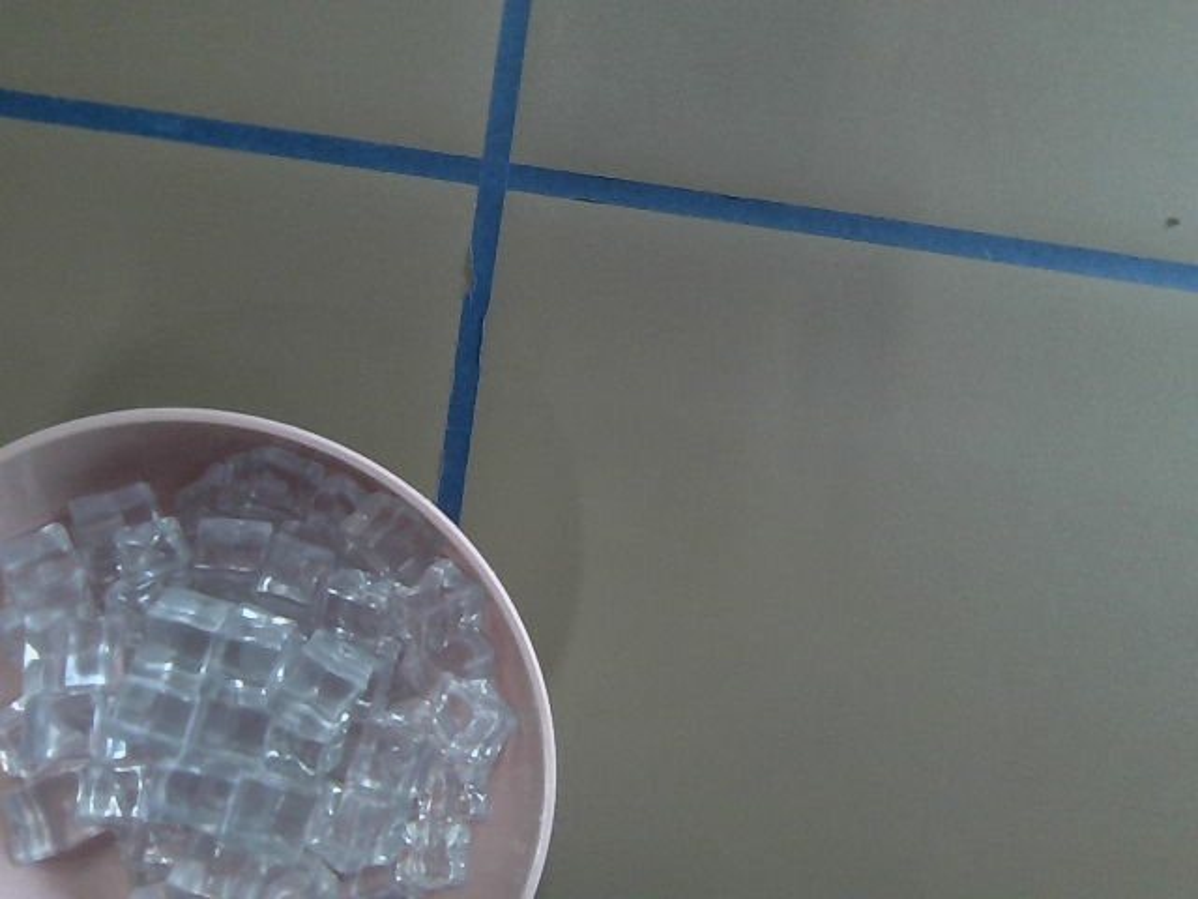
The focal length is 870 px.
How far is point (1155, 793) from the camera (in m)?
0.349
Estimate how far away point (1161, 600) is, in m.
0.345
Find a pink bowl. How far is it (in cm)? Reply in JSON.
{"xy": [163, 448], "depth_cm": 26.2}
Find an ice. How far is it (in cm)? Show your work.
Location: (43, 828)
Edge pixels: (31, 782), (59, 853)
Span in the image = √((59 - 31)² + (853 - 782)²) = 76 px
Real span ≈ 2.5 cm
Depth = focal length · real span / span in the image = 870 · 2.5 / 76 = 28.6 cm
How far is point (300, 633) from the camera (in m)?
0.277
